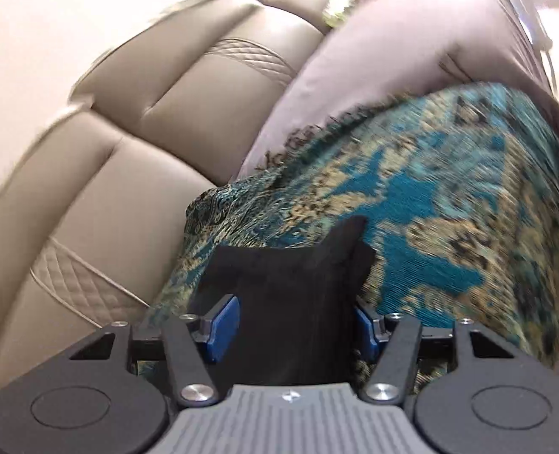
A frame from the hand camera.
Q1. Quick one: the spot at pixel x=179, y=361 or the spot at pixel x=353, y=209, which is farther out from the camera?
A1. The spot at pixel x=353, y=209

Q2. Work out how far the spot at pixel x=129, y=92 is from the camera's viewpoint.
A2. ~65.3 centimeters

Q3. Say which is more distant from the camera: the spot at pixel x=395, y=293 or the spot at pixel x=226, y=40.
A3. The spot at pixel x=226, y=40

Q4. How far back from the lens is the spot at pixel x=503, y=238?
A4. ~13.4 centimeters

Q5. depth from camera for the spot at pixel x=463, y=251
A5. ~14.1 centimeters

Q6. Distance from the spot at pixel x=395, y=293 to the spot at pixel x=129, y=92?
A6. ~74.5 centimeters

